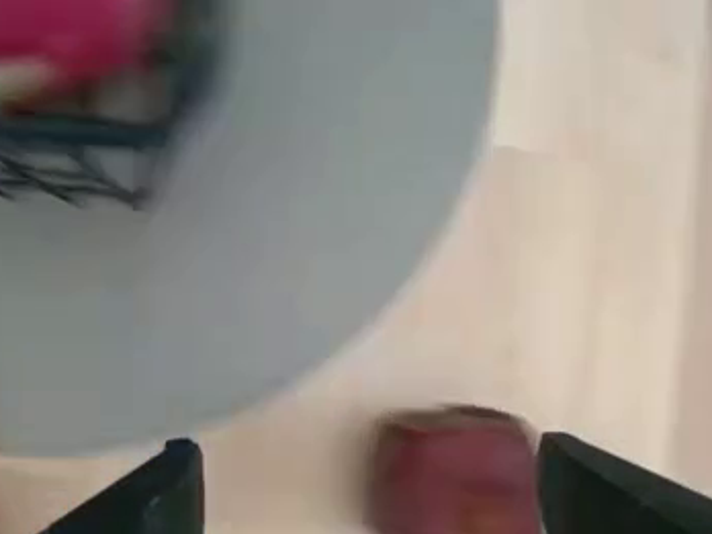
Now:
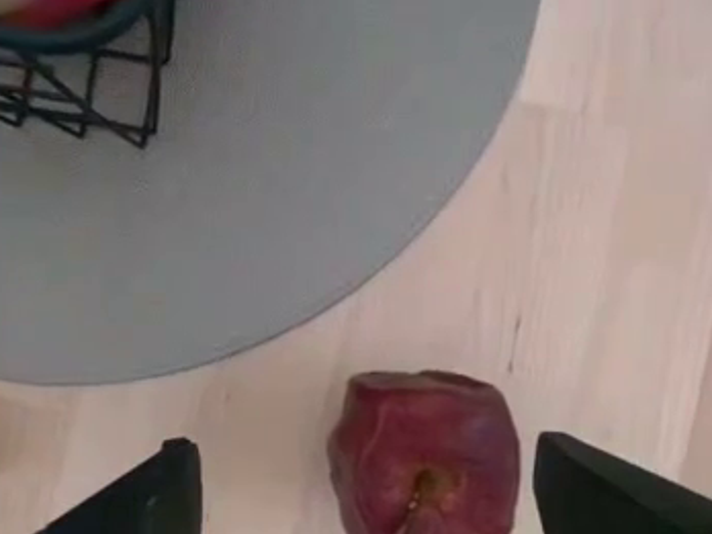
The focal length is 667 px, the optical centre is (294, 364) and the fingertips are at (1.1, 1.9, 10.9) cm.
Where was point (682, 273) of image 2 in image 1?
[649, 290]
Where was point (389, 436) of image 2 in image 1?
[434, 472]
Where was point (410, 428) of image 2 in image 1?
[452, 463]
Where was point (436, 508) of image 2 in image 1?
out of view
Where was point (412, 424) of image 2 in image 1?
[453, 460]
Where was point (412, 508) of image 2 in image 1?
out of view
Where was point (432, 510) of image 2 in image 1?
out of view
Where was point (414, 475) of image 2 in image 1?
[458, 507]
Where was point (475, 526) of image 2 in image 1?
out of view
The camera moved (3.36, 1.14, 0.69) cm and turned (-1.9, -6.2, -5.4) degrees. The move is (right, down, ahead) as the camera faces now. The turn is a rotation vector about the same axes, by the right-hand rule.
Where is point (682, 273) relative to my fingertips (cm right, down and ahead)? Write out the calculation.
In image 1: (649, 290)
Lens distortion: small
Without the rotation = (649, 290) rotated by (1.9, 6.2, 5.4) degrees = (756, 301)
Parallax in x = 756 - 682 = 74 px
Pixels from centre = 756 - 294 = 462 px
Depth = (focal length * move right - pixels from centre * move ahead) / parallax = (667 * 3.36 - 462 * 0.69) / 74 = (2241.12 - 318.78) / 74 = 1922.34 / 74 = 26.0 cm
Right of the camera = (x - centre x) * depth / focal length = (682 - 294) * 26.0 / 667 = 15.1 cm
Down from the camera = (y - centre y) * depth / focal length = (273 - 364) * 26.0 / 667 = -3.5 cm
Offset = (right, down, depth) - fingertips = (15.1, -3.5, 26.0) - (1.1, 1.9, 10.9) = (14.0, -5.4, 15.1) cm
Between the fingers? no
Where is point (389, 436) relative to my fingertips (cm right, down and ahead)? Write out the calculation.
In image 1: (434, 472)
Lens distortion: small
Without the rotation = (434, 472) rotated by (1.9, 6.2, 5.4) degrees = (500, 469)
Parallax in x = 500 - 389 = 111 px
Pixels from centre = 500 - 294 = 206 px
Depth = (focal length * move right - pixels from centre * move ahead) / parallax = (667 * 3.36 - 206 * 0.69) / 111 = (2241.12 - 142.14) / 111 = 2098.98 / 111 = 18.9 cm
Right of the camera = (x - centre x) * depth / focal length = (389 - 294) * 18.9 / 667 = 2.7 cm
Down from the camera = (y - centre y) * depth / focal length = (436 - 364) * 18.9 / 667 = 2.0 cm
Offset = (right, down, depth) - fingertips = (2.7, 2.0, 18.9) - (1.1, 1.9, 10.9) = (1.6, 0.1, 8.0) cm
Between the fingers? no
